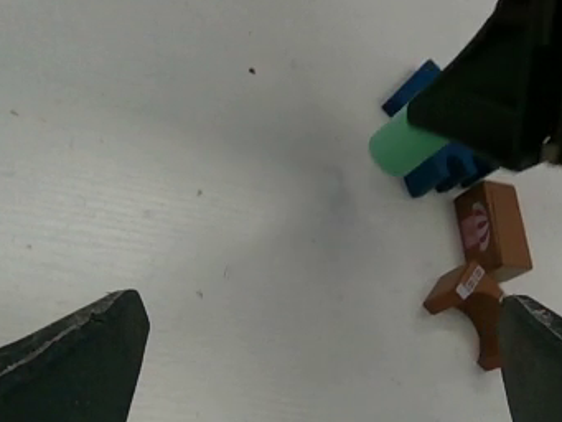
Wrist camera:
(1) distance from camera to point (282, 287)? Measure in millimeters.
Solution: About 345 millimeters.
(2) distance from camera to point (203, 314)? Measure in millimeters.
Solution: About 319 millimeters.
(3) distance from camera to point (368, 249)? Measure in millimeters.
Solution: About 381 millimeters.
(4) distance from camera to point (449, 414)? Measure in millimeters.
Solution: About 359 millimeters.
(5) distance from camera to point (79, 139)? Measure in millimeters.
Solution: About 328 millimeters.
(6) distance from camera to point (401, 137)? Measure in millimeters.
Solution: About 334 millimeters.
